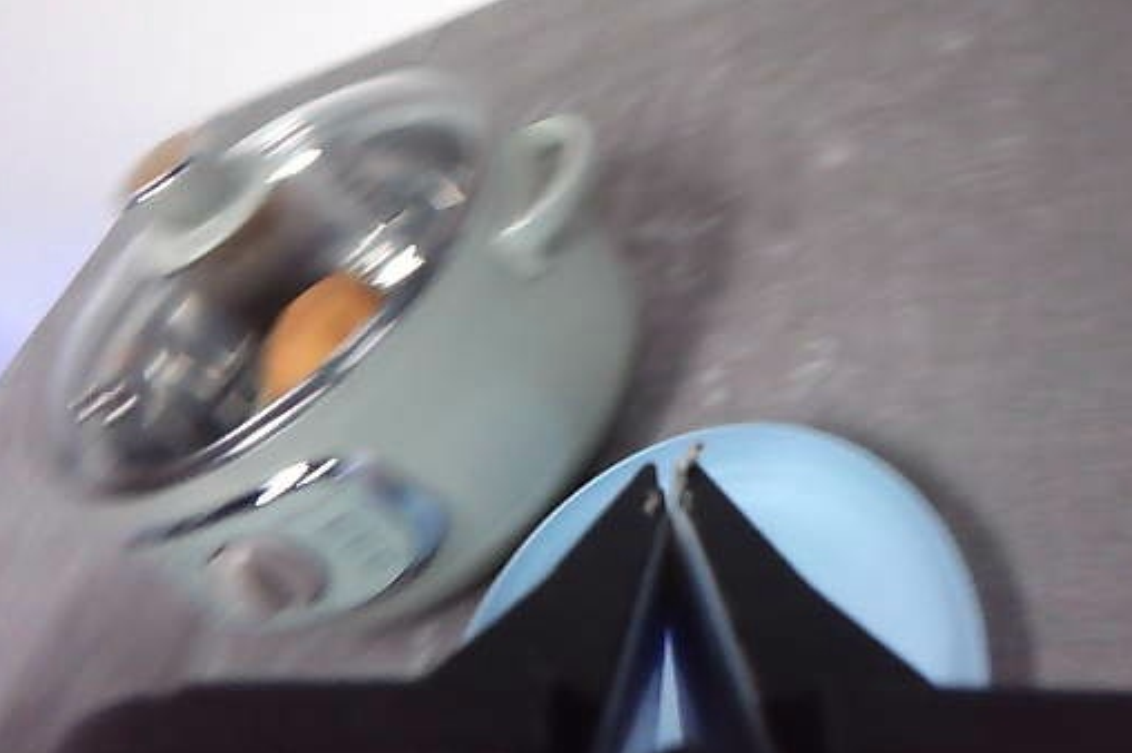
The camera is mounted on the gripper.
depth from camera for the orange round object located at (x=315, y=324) 0.44 m.
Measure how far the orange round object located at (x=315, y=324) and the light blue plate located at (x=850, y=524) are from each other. 0.24 m.
